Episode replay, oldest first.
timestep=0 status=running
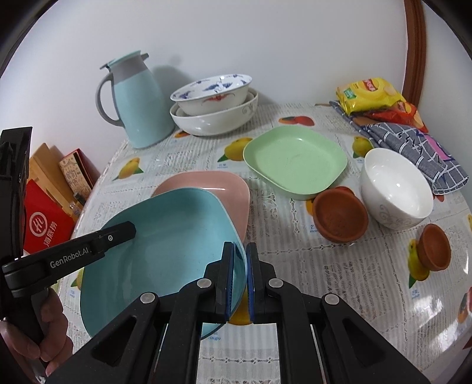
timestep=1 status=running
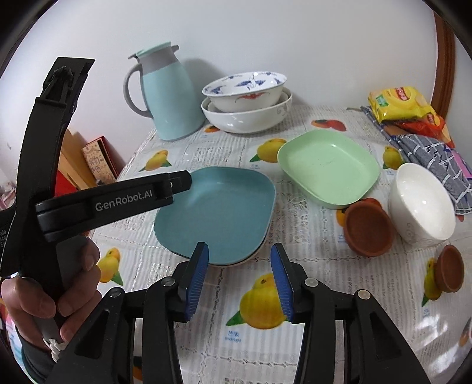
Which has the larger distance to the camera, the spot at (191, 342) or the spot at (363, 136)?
The spot at (363, 136).
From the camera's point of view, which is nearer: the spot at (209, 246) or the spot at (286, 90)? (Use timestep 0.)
The spot at (209, 246).
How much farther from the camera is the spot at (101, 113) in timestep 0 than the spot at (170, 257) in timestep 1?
6 cm.
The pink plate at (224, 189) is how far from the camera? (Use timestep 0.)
Approximately 25 cm.
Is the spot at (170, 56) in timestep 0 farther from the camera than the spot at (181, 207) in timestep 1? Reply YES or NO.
YES.
